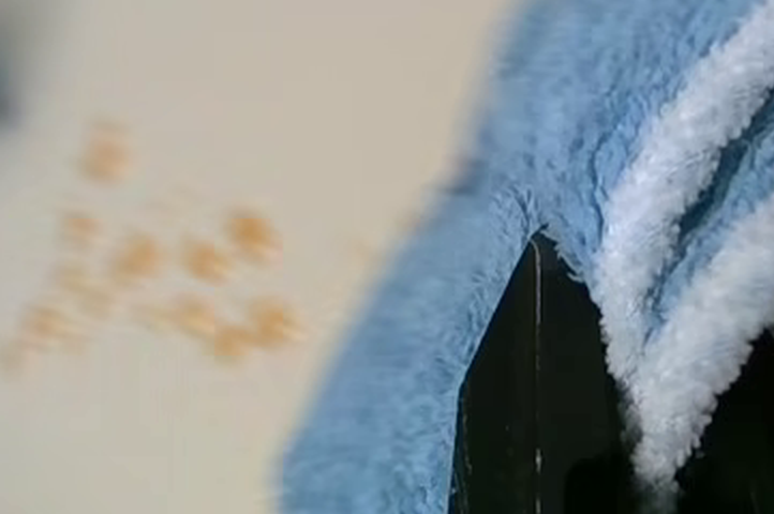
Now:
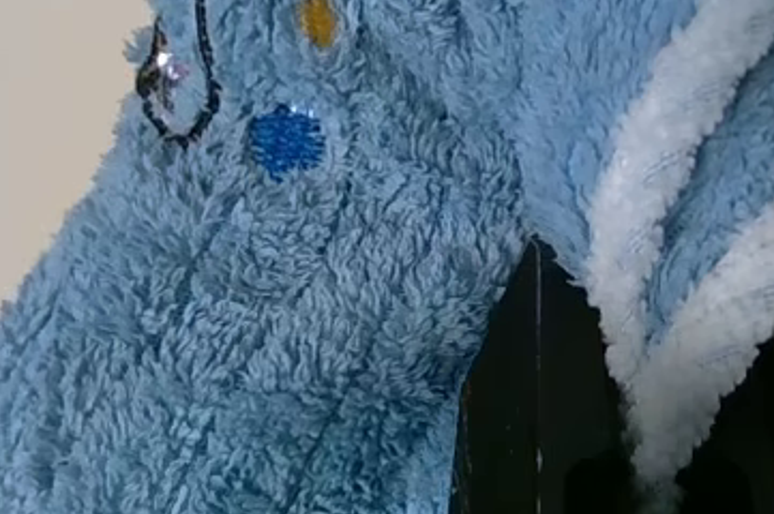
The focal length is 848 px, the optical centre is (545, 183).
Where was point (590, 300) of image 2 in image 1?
moved
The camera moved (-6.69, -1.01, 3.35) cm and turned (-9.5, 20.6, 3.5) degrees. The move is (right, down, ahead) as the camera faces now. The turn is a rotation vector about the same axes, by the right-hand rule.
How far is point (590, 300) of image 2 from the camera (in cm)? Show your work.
In image 1: it moved, so can't triangulate
Estimated depth ~ 9.3 cm
